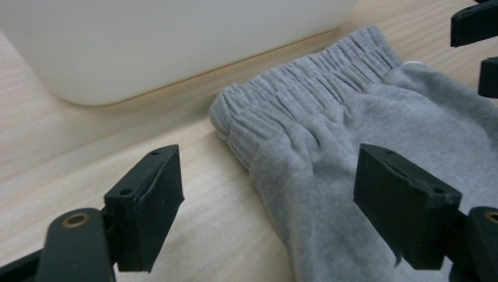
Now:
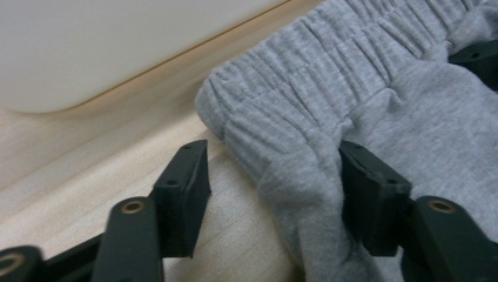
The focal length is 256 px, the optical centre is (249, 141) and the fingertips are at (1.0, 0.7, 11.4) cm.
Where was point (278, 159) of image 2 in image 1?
[264, 143]
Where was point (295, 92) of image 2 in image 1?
[280, 101]
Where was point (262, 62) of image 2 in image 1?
[257, 85]
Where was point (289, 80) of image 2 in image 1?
[276, 95]
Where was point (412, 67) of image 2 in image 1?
[356, 96]
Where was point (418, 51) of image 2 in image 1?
[359, 88]
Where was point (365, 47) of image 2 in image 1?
[325, 83]
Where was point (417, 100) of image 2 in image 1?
[362, 118]
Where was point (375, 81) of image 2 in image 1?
[333, 101]
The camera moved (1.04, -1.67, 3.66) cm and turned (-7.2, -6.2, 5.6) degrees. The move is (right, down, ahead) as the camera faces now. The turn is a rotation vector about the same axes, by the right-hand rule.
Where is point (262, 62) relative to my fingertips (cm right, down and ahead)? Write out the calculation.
Match in image 1: (257, 85)
Lens distortion: small
With the camera's turn undone = (257, 85) rotated by (7.2, 6.2, -5.6) degrees = (278, 48)
Disparity in x = 278 - 262 = 16 px
Pixels from centre = 278 - 249 = 29 px
Depth = (focal length * move right - pixels from centre * move ahead) / disparity = (256 * 1.04 - 29 * 3.66) / 16 = (266.24 - 106.14) / 16 = 160.1 / 16 = 10.0 cm
Right of the camera = (x - centre x) * depth / focal length = (262 - 249) * 10.0 / 256 = 0.5 cm
Down from the camera = (y - centre y) * depth / focal length = (62 - 141) * 10.0 / 256 = -3.1 cm
Offset = (right, down, depth) - fingertips = (0.5, -3.1, 10.0) - (1.0, 0.7, 11.4) = (-0.5, -3.8, -1.4) cm
Is that point where the fingertips would close? no
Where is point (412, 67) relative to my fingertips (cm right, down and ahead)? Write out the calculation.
Match in image 1: (356, 96)
Lens distortion: small
With the camera's turn undone = (356, 96) rotated by (7.2, 6.2, -5.6) degrees = (388, 46)
Disparity in x = 388 - 412 = -24 px
Pixels from centre = 388 - 249 = 139 px
Depth = (focal length * move right - pixels from centre * move ahead) / disparity = (256 * 1.04 - 139 * 3.66) / (-24) = (266.24 - 508.74) / (-24) = -242.5 / (-24) = 10.1 cm
Right of the camera = (x - centre x) * depth / focal length = (412 - 249) * 10.1 / 256 = 6.4 cm
Down from the camera = (y - centre y) * depth / focal length = (67 - 141) * 10.1 / 256 = -2.9 cm
Offset = (right, down, depth) - fingertips = (6.4, -2.9, 10.1) - (1.0, 0.7, 11.4) = (5.4, -3.6, -1.3) cm
Is that point where the fingertips would close? no
